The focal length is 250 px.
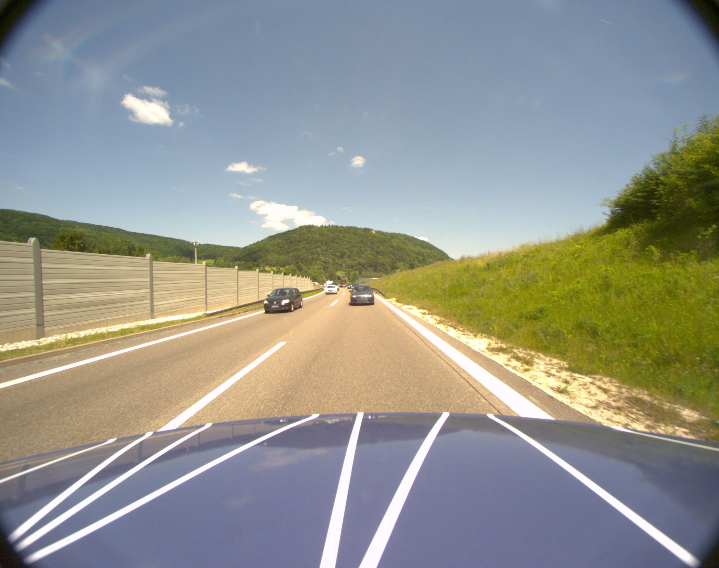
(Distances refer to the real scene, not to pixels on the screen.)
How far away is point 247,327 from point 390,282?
135ft

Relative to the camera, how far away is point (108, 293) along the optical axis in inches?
386

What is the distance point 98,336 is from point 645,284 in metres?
17.8

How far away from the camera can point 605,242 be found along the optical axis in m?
12.8

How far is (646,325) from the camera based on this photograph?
560cm

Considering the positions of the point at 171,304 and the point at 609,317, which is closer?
the point at 609,317

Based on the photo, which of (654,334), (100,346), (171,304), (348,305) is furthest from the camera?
(348,305)

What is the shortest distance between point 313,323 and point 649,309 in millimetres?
10263

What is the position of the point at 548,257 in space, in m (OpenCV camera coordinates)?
(11.79, -1.86, 15.86)

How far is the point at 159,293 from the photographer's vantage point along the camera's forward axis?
12249 millimetres

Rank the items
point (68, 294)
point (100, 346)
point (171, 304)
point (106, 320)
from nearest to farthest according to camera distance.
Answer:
point (100, 346)
point (68, 294)
point (106, 320)
point (171, 304)

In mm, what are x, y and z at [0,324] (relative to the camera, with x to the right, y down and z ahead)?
(-9900, 1029, 6932)

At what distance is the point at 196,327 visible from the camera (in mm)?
11059

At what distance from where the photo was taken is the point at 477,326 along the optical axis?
8801mm

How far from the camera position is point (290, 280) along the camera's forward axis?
34494 millimetres

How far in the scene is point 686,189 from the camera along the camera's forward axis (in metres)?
9.50

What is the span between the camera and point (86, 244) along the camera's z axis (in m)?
29.0

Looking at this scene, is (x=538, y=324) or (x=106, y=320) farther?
(x=106, y=320)

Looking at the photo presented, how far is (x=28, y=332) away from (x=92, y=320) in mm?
1759

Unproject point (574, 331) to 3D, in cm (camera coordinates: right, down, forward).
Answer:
(557, 118, 659)

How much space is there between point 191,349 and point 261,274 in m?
18.0

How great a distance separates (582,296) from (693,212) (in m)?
4.40

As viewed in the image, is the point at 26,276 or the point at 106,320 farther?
the point at 106,320
